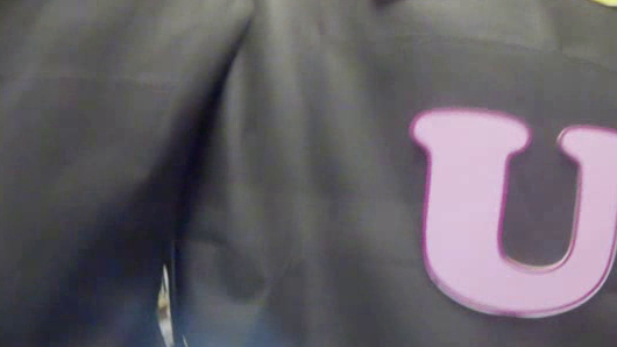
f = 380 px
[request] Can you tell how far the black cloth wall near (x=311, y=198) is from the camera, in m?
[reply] Estimated at 0.52 m.
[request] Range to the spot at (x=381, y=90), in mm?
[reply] Estimated at 525 mm.
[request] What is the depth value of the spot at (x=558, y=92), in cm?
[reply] It's 46 cm away.
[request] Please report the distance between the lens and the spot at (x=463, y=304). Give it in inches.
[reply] Looks like 17 in.
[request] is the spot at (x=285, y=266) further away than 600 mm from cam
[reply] Nope
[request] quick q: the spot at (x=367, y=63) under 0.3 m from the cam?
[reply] Nope
